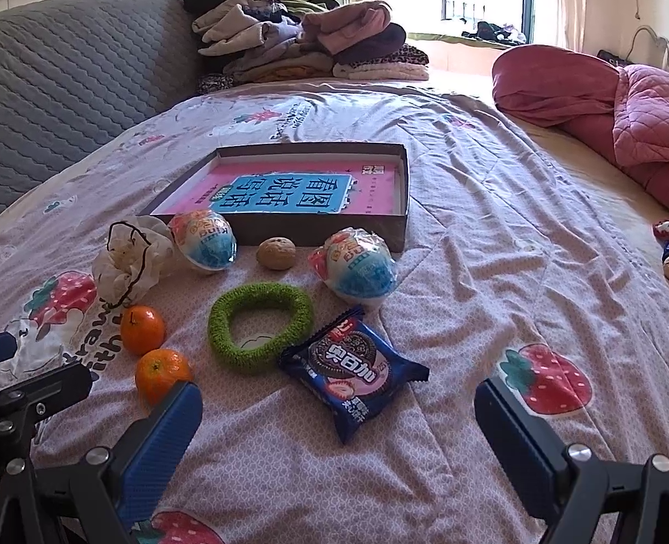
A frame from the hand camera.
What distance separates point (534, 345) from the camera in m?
About 0.212 m.
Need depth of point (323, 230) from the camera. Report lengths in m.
Estimated at 0.311 m.
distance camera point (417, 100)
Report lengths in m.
I'd estimate 0.781 m.
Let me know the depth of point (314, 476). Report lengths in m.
0.157 m from the camera.
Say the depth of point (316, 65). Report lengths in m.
I'd say 1.207 m.
